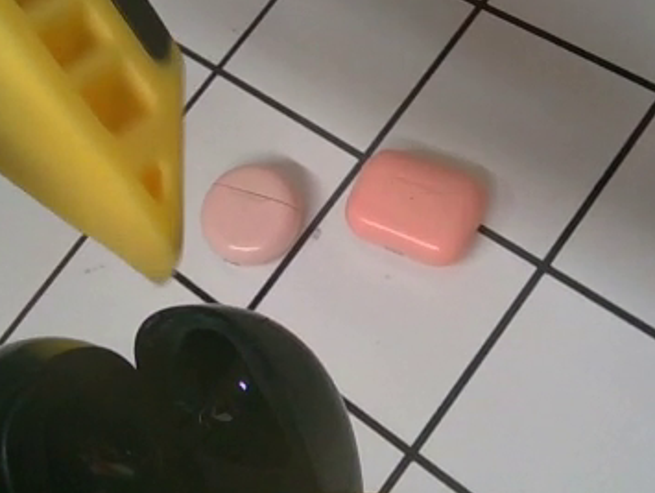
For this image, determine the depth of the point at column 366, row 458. It's roughly 31.0 centimeters from the lens.
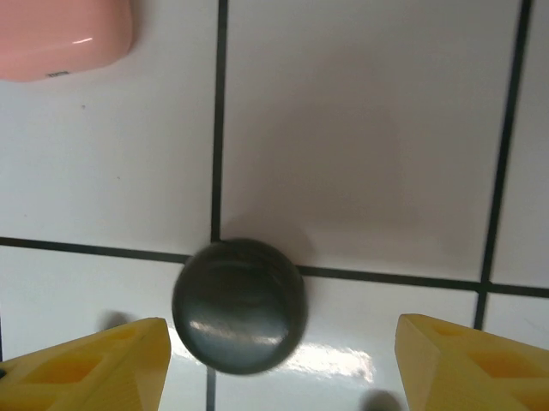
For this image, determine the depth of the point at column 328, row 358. It's roughly 13.2 centimeters from the lens.
